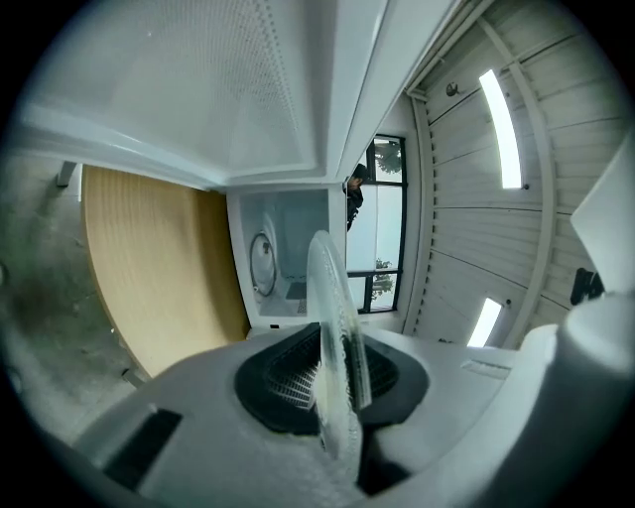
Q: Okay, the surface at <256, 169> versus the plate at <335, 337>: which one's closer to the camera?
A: The plate at <335, 337>
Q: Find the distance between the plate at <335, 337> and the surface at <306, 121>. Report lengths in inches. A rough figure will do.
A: 7 inches
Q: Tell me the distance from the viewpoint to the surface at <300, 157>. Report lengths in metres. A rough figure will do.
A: 0.17 metres
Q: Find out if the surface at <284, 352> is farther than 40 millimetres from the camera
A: Yes
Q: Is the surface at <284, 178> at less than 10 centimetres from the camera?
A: No
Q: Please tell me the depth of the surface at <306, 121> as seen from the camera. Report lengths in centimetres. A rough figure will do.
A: 10 centimetres
